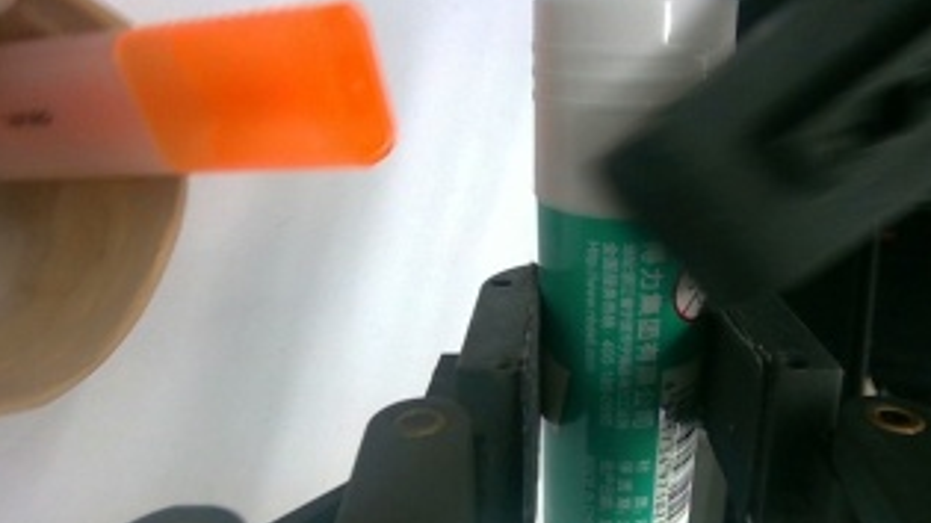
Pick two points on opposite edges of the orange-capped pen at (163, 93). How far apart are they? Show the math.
Real span: about 2.4 cm
Endpoints: (160, 24), (168, 172)
Apparent span = sqrt((168 - 160)^2 + (172 - 24)^2) = 148 px
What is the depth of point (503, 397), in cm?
7.3
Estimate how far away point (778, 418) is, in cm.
7.4
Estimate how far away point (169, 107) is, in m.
0.100
